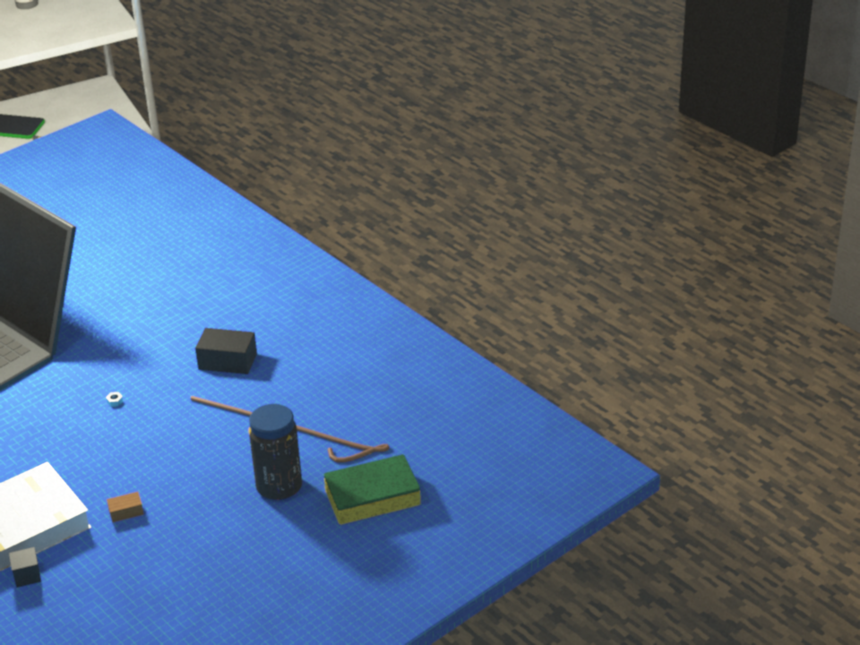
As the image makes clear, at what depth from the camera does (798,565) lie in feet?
9.69

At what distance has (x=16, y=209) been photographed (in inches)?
97.07

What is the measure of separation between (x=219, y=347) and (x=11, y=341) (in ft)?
1.06

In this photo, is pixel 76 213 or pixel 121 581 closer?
pixel 121 581

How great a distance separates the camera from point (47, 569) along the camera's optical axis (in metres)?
2.12

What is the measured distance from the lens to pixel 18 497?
218.4 cm

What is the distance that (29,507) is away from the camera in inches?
85.39

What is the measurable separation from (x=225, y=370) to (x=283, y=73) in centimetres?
214.2

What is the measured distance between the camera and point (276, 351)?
8.087 feet

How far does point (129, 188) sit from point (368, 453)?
0.81 meters

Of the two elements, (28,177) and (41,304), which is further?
(28,177)

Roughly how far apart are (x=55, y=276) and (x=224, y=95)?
200.1 centimetres

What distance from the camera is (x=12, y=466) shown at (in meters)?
2.28

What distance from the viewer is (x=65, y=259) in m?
2.41

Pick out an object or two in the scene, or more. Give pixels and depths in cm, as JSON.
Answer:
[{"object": "jar", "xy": [275, 451], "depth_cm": 215.3}, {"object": "sponge", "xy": [372, 489], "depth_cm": 217.6}]

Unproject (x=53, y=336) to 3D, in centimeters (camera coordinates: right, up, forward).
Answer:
(-54.6, -2.0, 244.8)

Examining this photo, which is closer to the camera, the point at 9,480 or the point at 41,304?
the point at 9,480

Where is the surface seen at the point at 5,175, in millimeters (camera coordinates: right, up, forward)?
(-723, 251, 2882)
